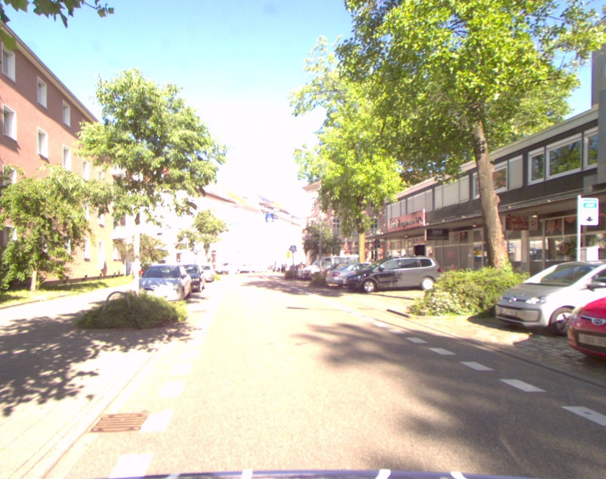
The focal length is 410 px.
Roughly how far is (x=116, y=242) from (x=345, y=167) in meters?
21.6

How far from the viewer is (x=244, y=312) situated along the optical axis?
12934 millimetres

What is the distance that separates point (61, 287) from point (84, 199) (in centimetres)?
1330

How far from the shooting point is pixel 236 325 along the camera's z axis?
10.4 metres

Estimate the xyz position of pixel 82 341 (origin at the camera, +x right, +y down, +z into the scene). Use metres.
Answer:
(-4.74, 2.17, 7.96)

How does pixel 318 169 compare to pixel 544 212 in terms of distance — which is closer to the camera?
pixel 544 212

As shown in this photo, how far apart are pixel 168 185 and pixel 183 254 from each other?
4439cm

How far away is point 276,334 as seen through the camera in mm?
9074

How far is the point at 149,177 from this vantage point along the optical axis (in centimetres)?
1145

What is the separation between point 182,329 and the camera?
32.4ft

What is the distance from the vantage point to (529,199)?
21.4 meters

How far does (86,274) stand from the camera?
26.7 m

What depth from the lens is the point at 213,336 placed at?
8.88m

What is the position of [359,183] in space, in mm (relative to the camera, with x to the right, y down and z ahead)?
(2818, -2939, 22995)

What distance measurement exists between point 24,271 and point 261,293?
10648mm

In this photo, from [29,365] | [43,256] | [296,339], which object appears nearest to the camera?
[29,365]

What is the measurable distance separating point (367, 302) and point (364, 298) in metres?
1.67

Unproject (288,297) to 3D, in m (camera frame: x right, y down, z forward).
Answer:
(-0.81, 2.61, 17.90)

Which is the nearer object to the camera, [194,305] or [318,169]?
[194,305]

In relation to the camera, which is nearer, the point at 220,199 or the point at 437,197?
the point at 437,197

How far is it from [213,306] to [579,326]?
10964mm

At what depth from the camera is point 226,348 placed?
7607mm

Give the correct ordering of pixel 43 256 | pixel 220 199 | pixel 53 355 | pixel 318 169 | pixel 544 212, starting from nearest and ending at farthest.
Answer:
pixel 53 355 < pixel 43 256 < pixel 544 212 < pixel 318 169 < pixel 220 199
